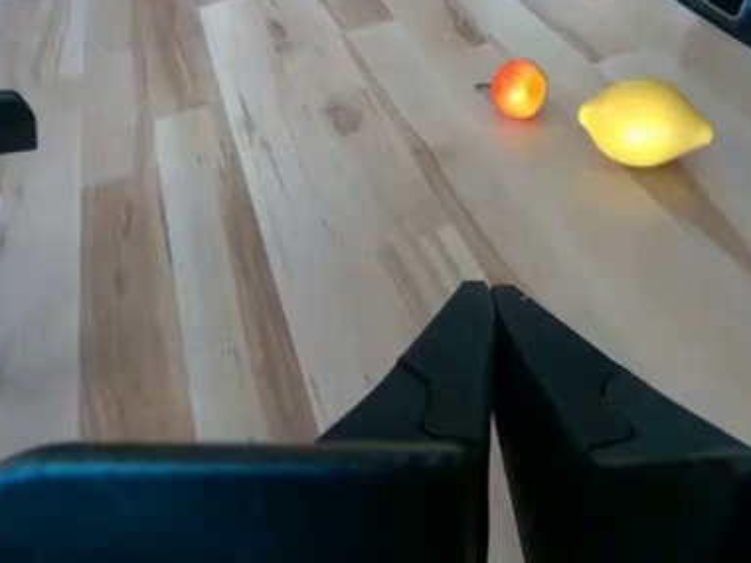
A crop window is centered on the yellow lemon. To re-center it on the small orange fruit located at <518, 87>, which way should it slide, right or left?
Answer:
Left.
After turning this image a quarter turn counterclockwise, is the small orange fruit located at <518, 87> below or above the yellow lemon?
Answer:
Below.
